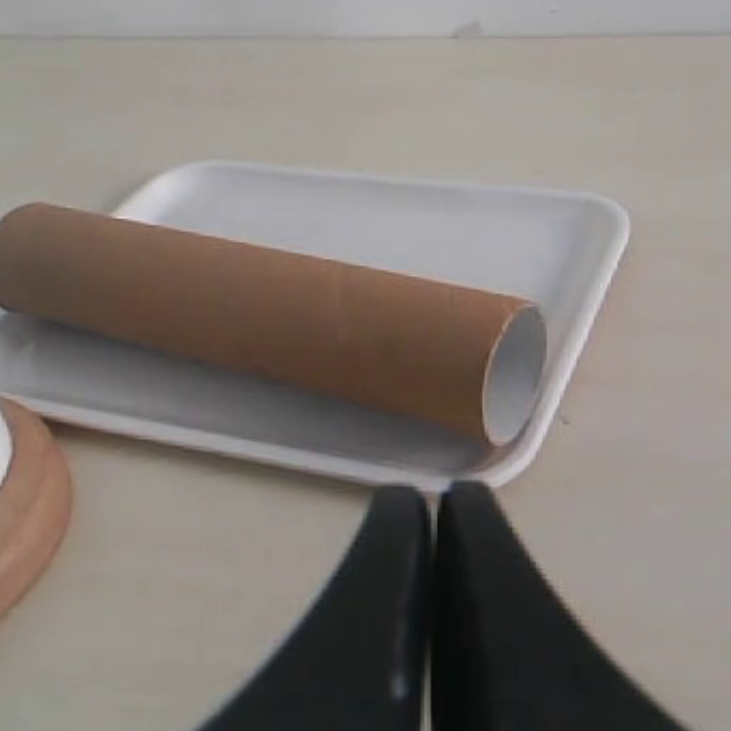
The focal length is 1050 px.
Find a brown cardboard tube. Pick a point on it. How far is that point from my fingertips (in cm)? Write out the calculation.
Where the fingertips would meet: at (435, 557), depth ~ 12.0 cm
Brown cardboard tube: at (446, 354), depth ~ 35.4 cm
Ahead = object depth - fingertip depth = 35.4 - 12.0 = 23.4 cm
Right of the fingertips ~ 0.3 cm
Down from the fingertips ~ -0.6 cm
Straight-line distance = sqrt(ahead**2 + right**2 + down**2) = sqrt(23.4**2 + 0.3**2 + (-0.6)**2) = 23.4 cm
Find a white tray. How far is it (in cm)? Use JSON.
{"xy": [541, 245], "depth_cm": 49.2}
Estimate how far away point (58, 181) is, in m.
0.62
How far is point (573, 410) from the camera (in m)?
0.40
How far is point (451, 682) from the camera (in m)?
0.09
